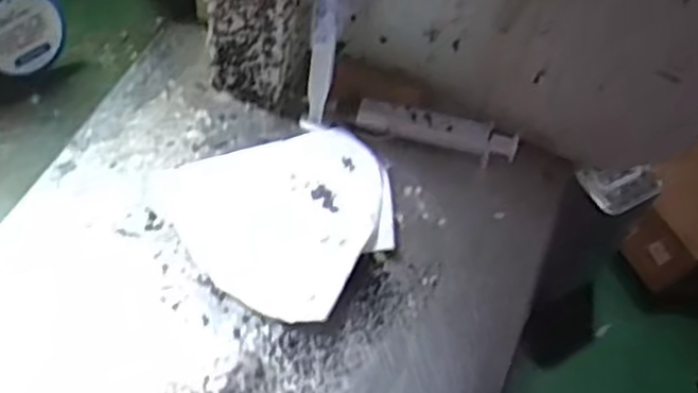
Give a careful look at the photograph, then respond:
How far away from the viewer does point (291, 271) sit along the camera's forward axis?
0.352m

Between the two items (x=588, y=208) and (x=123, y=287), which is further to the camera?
(x=588, y=208)

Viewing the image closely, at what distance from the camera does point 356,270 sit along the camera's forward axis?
0.353 metres

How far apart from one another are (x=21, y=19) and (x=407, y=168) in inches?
8.56

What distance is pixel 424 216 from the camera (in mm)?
382

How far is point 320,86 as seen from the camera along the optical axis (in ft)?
1.267

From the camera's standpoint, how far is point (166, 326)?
338 mm

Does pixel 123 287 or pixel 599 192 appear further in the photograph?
pixel 599 192

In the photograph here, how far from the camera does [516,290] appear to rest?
36.2 cm

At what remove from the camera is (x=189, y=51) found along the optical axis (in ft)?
1.418

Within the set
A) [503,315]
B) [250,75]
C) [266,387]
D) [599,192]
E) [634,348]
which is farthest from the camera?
[634,348]

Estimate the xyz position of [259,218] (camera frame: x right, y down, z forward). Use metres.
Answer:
(-0.043, 0.010, 0.372)

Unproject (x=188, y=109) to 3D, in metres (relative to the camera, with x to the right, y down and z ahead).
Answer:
(-0.084, -0.045, 0.409)

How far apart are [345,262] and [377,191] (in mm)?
46

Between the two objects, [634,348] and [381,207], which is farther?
[634,348]

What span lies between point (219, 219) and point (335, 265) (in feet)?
0.207

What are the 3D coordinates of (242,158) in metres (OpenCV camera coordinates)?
(-0.054, -0.019, 0.393)

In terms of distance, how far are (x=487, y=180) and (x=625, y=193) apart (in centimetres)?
70.4

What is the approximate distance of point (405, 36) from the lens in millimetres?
391

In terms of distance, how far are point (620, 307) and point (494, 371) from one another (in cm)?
103.1

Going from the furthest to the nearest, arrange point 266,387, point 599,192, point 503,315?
point 599,192 → point 503,315 → point 266,387

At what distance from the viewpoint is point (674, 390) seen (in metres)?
1.218

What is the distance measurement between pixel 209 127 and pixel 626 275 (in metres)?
1.042
